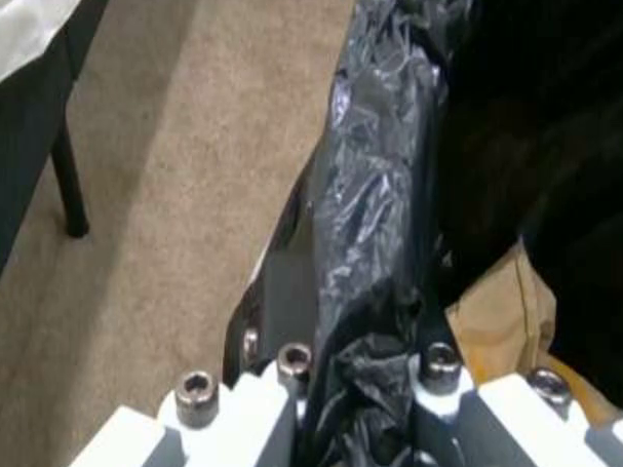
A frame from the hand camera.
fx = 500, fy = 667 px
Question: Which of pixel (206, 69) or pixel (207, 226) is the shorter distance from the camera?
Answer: pixel (207, 226)

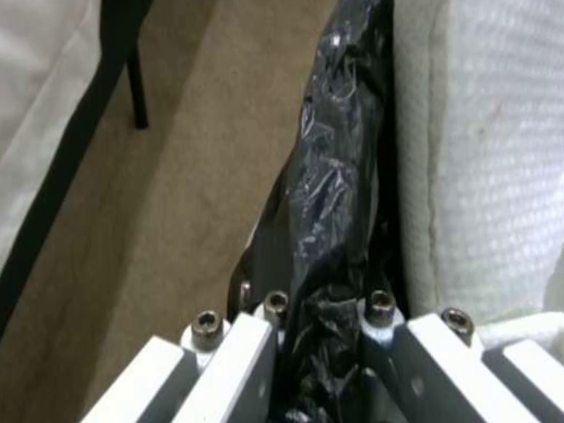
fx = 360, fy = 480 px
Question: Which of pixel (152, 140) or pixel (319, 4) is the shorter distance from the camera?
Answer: pixel (152, 140)

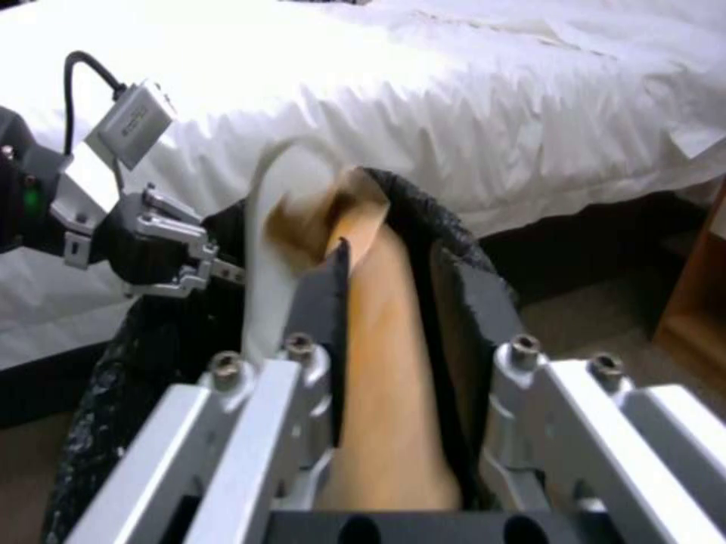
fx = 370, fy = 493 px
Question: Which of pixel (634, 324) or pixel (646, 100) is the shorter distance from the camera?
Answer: pixel (646, 100)

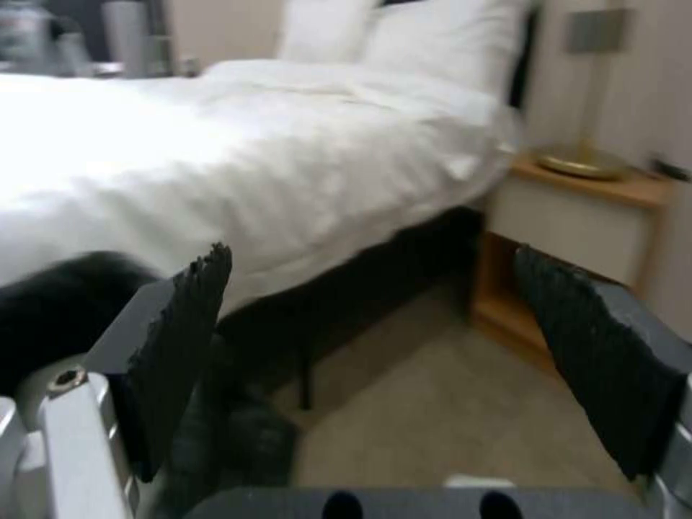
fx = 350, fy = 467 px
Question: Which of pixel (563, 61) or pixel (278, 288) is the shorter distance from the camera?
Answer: pixel (278, 288)

